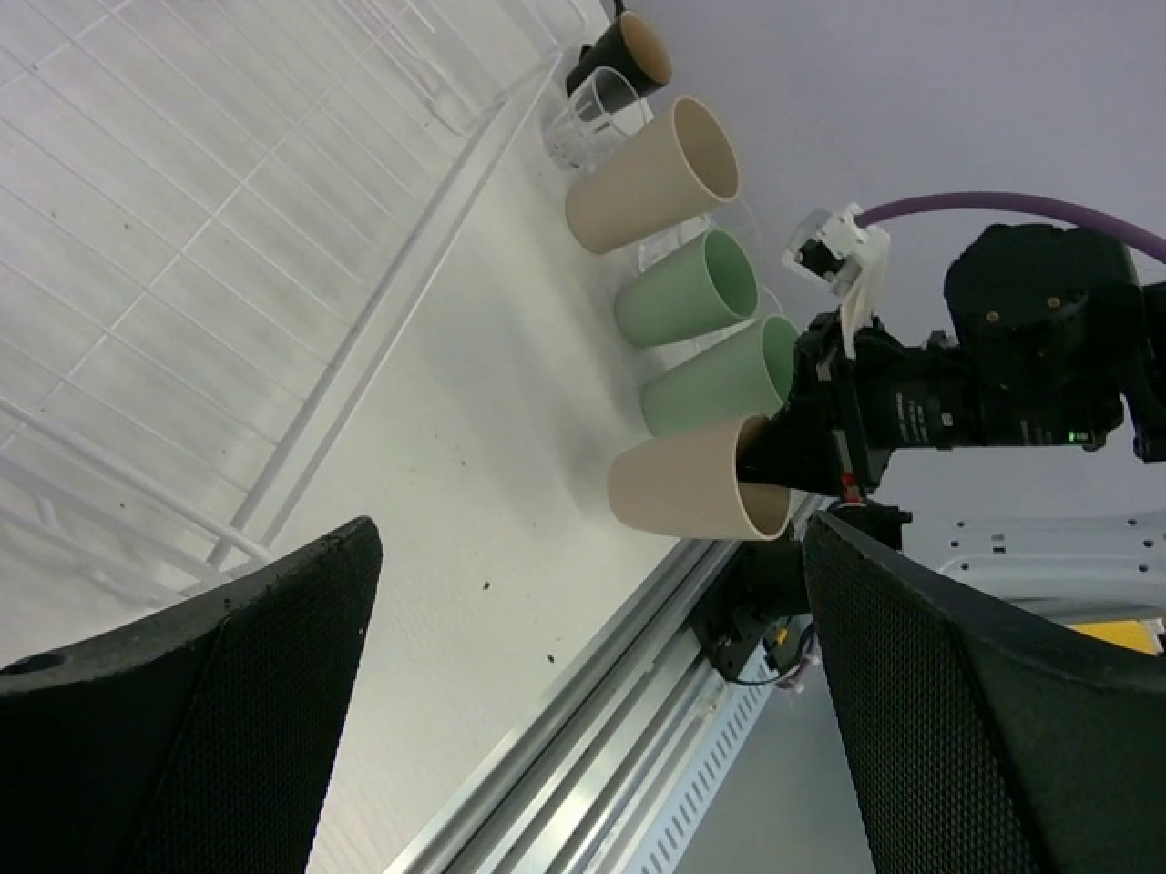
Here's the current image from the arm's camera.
Question: Could you tell me how far apart the rack at (241, 181) and the beige cup at (678, 172) really are?
Answer: Estimated: 292 millimeters.

Question: Decide: the beige cup at (678, 172) or the mint green cup at (698, 290), larger in actual size.
Answer: The beige cup is the bigger object.

Question: How about the mint green cup at (698, 290), does it exceed 32 millimeters across? (Y/N)
Answer: Y

Question: Looking at the picture, what's the actual width of the beige cup at (678, 172)?
Answer: Around 72 millimeters, I'd say.

